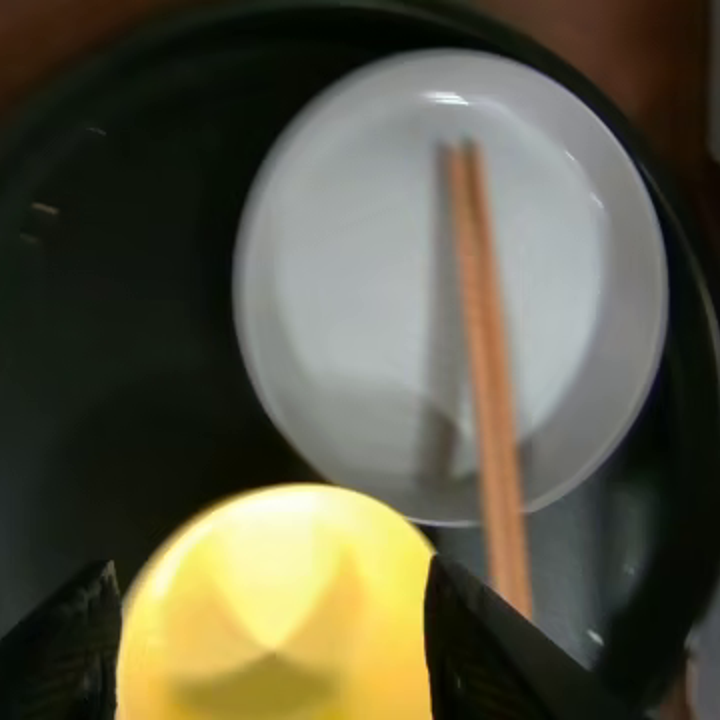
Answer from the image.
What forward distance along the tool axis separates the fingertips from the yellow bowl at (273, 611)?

Close to 11.8 cm.

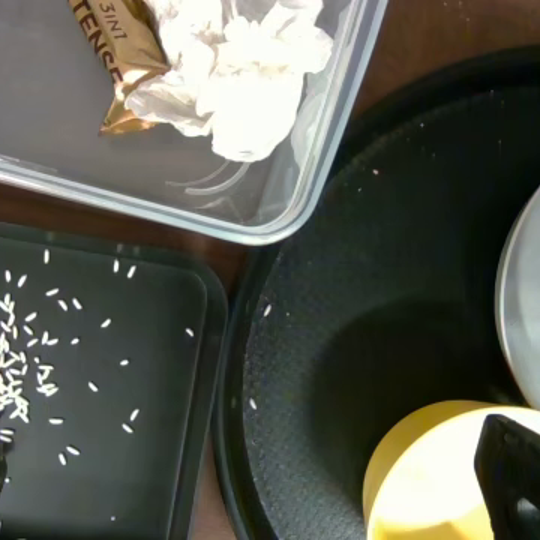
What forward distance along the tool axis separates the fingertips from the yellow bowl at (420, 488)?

Close to 11.2 cm.

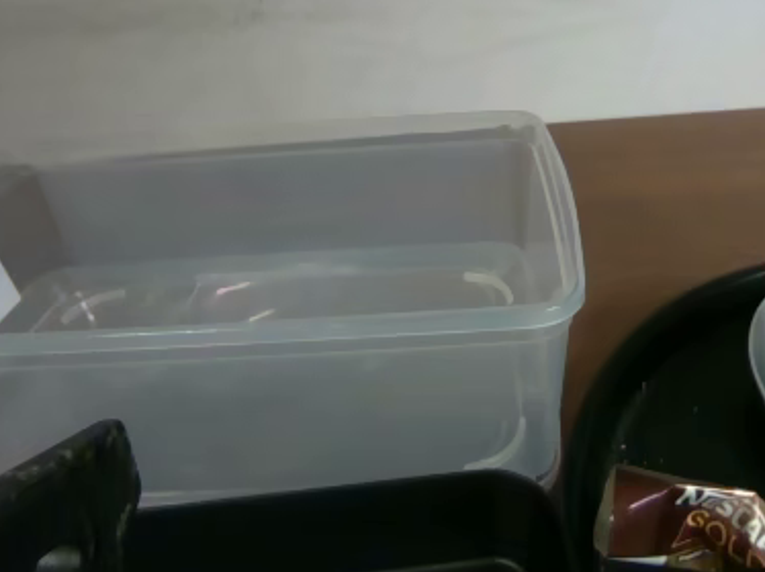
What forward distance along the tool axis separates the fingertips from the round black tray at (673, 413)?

Close to 16.9 cm.

